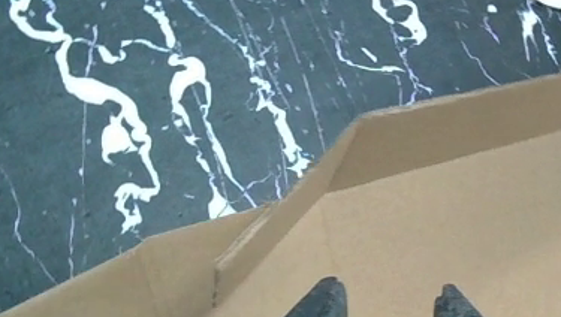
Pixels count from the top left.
Depth of the point at x=407, y=217 from the viewer? 0.245 metres
Can you tell me which is farther away, the point at x=290, y=235 or the point at x=39, y=228? The point at x=39, y=228
quick q: the point at x=105, y=26 farther from cam than the point at x=311, y=257? Yes
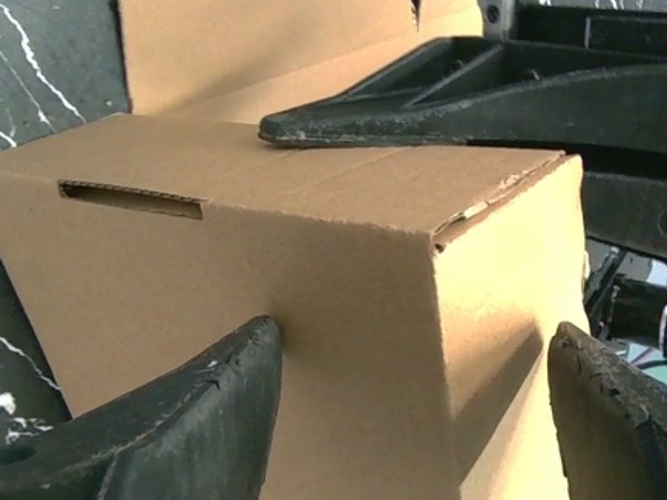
Depth of the point at x=144, y=128 from the viewer? 0.232 metres
Can you tell me which is farther away, the point at x=474, y=86 or the point at x=197, y=36? The point at x=197, y=36
quick q: the point at x=48, y=424 farther from cam than the point at x=48, y=263? Yes
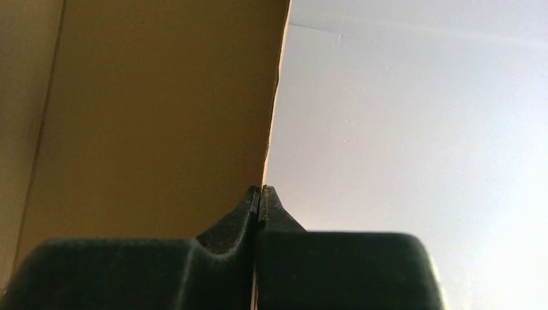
Depth of the point at x=236, y=74 from the viewer? 0.201 metres
quick q: the point at x=506, y=66 farther from cam than the point at x=106, y=166? Yes
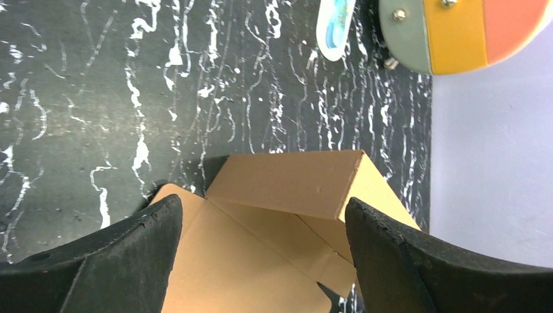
Depth of the point at x=303, y=258 from the viewer? 0.460 metres
quick q: the point at x=174, y=175 farther from cam than the point at x=377, y=246? Yes
